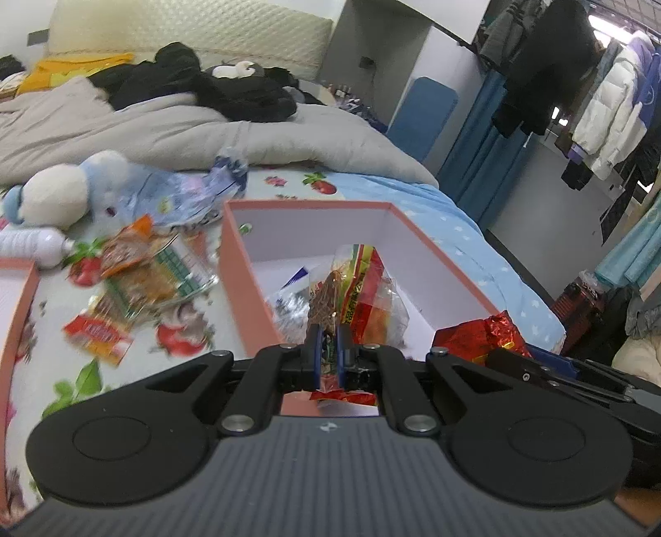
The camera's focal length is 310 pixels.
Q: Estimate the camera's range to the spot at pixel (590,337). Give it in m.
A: about 1.166 meters
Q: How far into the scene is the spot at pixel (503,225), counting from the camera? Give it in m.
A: about 2.120 meters
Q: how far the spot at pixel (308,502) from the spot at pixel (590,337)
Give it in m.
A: about 1.820 meters
